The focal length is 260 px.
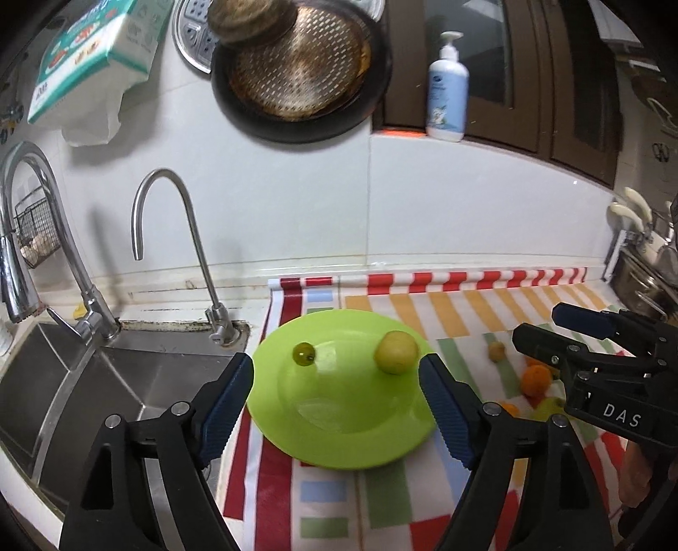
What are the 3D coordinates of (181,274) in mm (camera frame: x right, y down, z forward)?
(-272, -25, 401)

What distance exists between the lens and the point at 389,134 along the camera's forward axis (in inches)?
12.42

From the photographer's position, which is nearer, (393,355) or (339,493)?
(339,493)

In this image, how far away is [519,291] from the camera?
418mm

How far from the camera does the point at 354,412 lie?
24.5 cm

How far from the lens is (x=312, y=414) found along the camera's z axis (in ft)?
0.797

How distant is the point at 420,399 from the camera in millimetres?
247

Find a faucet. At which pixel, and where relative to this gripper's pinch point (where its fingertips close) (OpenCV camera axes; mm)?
(197, 242), offset (-164, -89, 144)

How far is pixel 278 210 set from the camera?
35.8 centimetres

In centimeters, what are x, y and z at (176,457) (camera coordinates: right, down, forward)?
(-4.4, 4.7, 5.1)

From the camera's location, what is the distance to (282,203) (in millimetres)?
353

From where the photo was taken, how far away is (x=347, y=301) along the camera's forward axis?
1.342 ft

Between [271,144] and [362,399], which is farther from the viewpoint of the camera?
[271,144]

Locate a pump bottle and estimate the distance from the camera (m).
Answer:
(447, 90), 0.265 m

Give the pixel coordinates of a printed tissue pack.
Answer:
(90, 55)

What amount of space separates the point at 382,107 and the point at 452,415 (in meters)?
0.418

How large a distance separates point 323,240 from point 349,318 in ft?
0.412

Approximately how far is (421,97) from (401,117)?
0.169 feet

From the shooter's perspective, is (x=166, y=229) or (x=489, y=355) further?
(x=166, y=229)

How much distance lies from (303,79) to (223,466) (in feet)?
1.366

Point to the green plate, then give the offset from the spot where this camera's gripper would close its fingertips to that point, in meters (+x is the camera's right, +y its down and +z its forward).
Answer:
(339,440), offset (0.003, 0.107, 0.083)
